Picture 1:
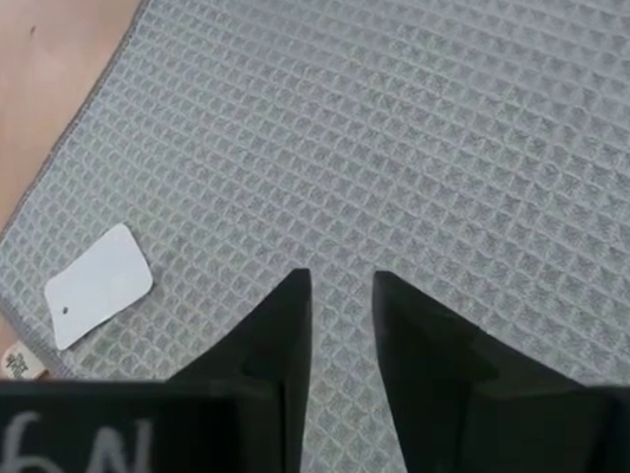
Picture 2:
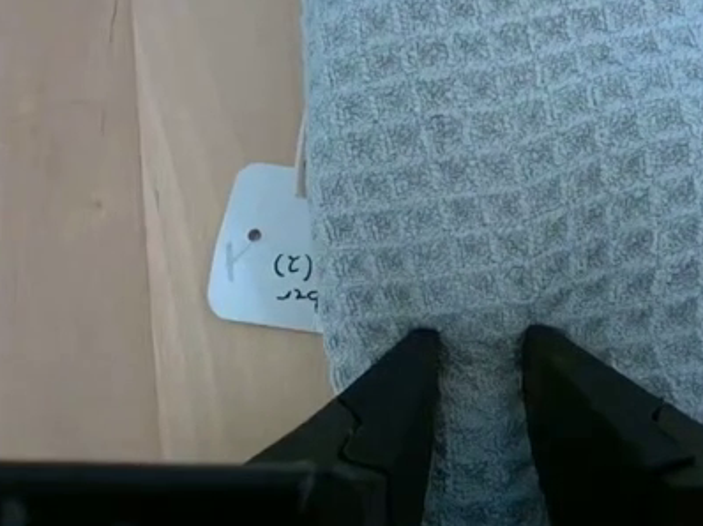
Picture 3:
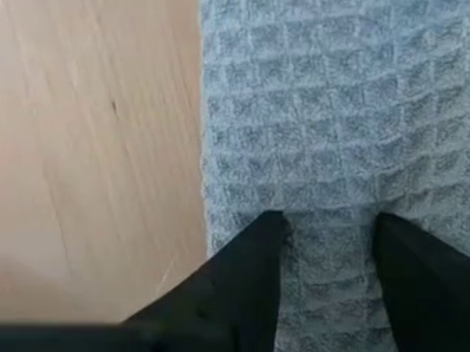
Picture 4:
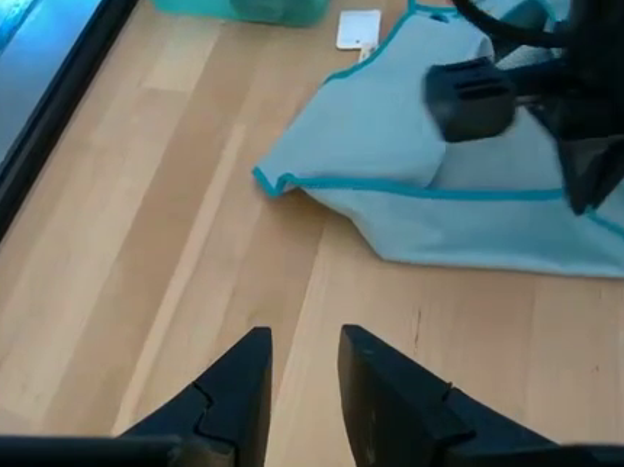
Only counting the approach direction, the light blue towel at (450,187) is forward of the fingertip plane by 9 inches.
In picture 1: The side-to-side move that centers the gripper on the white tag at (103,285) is 4 inches left.
